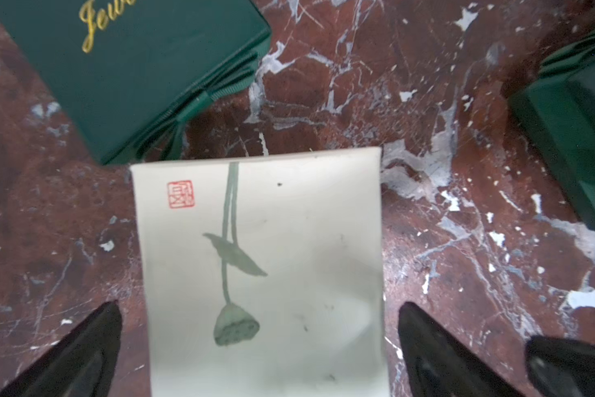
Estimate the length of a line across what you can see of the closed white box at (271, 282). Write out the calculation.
Physical span ≈ 8.4 cm
Opposite edges: (144, 292), (383, 275)
Apparent span = √((383 - 144)² + (292 - 275)²) = 240 px
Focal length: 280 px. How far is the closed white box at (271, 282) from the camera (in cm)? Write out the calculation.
Distance = focal length × physical span / apparent span = 280 × 8.4 / 240 = 9.8 cm
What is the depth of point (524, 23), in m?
0.15
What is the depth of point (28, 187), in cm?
14.0
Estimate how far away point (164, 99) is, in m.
0.11
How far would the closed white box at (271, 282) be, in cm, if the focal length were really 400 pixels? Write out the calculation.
Distance = focal length × physical span / apparent span = 400 × 8.4 / 240 = 14.0 cm
